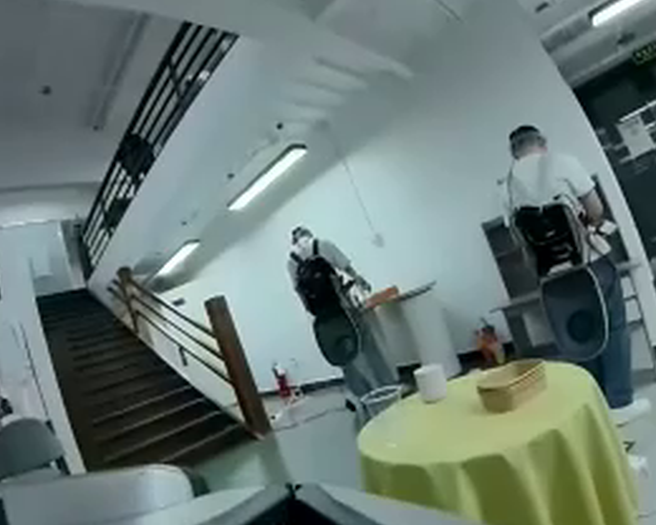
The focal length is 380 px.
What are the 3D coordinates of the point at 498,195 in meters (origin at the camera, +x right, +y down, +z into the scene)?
(0.716, -0.290, 1.542)

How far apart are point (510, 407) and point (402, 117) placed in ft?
5.276

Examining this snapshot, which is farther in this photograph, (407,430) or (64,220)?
(64,220)

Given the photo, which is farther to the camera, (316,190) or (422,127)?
(316,190)

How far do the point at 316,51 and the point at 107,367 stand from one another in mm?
2029

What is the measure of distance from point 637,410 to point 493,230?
87.0cm

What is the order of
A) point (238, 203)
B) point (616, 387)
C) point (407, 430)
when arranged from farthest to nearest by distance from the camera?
point (238, 203), point (616, 387), point (407, 430)

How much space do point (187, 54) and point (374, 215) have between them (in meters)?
1.315

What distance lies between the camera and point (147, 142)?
215.2 centimetres

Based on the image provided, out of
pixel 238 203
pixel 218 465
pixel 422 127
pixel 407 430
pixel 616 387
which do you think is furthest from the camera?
pixel 238 203

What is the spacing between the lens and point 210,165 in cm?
185.4

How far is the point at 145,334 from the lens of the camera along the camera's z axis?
8.013ft

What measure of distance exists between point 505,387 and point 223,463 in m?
1.328

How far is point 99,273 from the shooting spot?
286.4 cm

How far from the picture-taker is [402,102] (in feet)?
5.812

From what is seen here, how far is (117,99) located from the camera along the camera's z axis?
10.197ft

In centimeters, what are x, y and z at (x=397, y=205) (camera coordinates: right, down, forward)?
(34.0, -28.1, 185.7)

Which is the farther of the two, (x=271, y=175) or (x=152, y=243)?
(x=152, y=243)

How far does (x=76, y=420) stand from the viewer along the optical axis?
1134mm

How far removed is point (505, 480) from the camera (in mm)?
339

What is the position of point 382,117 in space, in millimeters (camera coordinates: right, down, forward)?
(271, -722, 1848)

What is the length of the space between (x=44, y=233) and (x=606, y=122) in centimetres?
553.9

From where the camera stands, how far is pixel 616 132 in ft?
7.357
